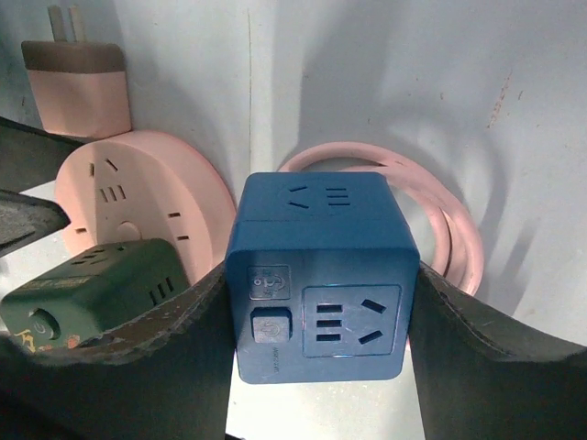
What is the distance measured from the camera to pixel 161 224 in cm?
20.5

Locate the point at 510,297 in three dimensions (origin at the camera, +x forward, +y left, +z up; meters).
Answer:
(0.182, -0.105, -0.038)

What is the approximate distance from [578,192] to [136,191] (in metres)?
0.204

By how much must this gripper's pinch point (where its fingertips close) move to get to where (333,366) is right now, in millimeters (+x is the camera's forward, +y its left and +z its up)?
(-15, -2, -32)

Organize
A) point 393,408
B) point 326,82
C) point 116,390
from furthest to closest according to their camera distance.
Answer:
point 393,408 → point 326,82 → point 116,390

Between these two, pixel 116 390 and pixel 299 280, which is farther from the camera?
pixel 299 280

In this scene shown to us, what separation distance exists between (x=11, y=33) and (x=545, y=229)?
11.67 inches

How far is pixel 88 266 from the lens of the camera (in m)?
0.189

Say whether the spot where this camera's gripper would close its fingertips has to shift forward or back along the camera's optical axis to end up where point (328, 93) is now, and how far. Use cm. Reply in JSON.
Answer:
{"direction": "forward", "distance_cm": 3.0}

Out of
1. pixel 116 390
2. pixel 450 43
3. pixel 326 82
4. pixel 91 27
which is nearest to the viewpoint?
pixel 116 390

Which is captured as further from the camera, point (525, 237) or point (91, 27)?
point (91, 27)

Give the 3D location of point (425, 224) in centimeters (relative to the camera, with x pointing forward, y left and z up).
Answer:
(18.5, -6.3, -0.2)

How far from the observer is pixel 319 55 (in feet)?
0.573

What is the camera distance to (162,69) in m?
0.205

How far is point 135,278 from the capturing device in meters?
0.185

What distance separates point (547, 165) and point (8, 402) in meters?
0.182

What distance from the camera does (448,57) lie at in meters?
0.156

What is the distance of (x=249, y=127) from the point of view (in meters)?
0.200

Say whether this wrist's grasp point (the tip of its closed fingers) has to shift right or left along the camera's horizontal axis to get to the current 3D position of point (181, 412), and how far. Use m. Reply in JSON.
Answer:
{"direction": "left", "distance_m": 0.036}

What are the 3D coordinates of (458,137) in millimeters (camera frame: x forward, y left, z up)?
(165, -71, 36)

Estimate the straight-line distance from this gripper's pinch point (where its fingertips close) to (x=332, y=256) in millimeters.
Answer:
36

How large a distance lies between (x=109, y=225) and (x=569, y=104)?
0.224 meters

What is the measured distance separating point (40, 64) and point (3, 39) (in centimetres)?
6.2

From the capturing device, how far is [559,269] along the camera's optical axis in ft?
0.556

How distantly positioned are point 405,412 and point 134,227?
7.38 inches

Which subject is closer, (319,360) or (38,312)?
(319,360)

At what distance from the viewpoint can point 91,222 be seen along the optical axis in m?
0.222
